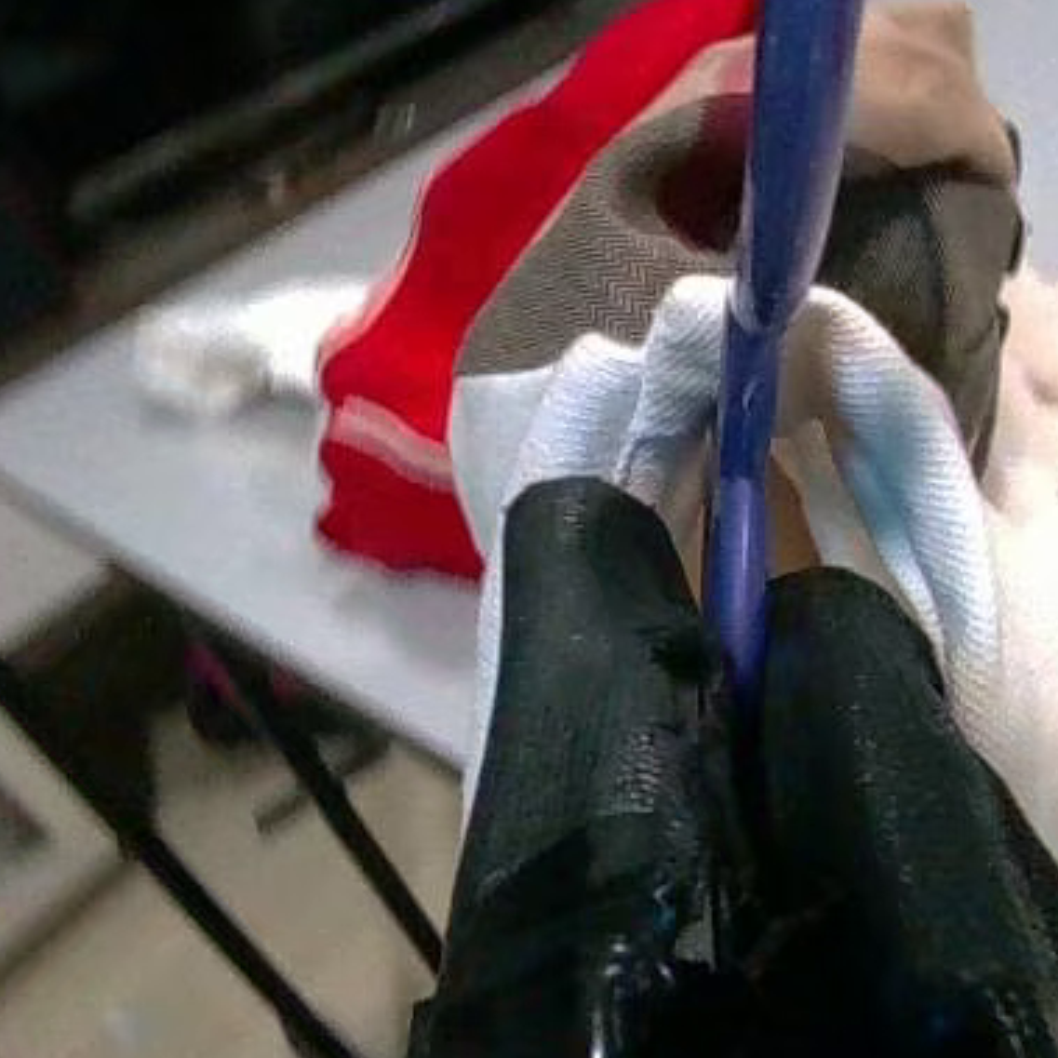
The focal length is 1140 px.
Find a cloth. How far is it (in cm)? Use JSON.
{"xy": [381, 526], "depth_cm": 39.3}
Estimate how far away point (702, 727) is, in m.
0.067
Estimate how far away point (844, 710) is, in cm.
7.1
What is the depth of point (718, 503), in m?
0.093
